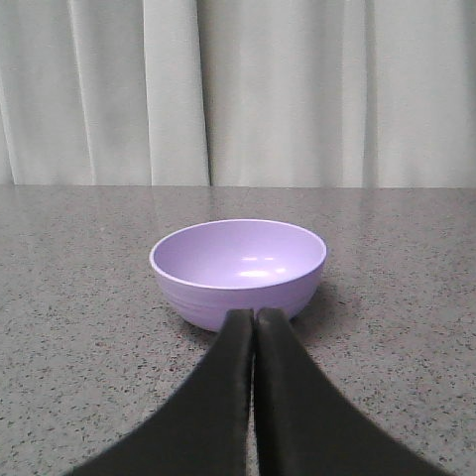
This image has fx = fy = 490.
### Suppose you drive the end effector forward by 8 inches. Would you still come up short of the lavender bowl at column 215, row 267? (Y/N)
Y

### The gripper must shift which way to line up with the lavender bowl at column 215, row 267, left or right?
Left

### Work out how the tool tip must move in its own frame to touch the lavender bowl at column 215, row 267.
Left by 1.2 inches / down by 4.6 inches / forward by 10.9 inches

